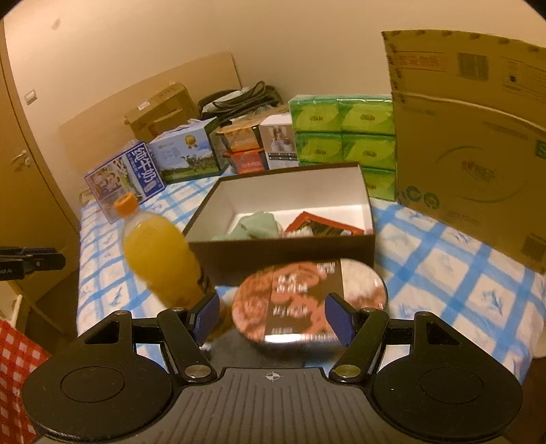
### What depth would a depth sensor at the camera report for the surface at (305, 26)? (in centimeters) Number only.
98.6

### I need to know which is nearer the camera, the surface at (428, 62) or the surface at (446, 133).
surface at (428, 62)

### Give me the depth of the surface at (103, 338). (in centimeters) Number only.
6.9

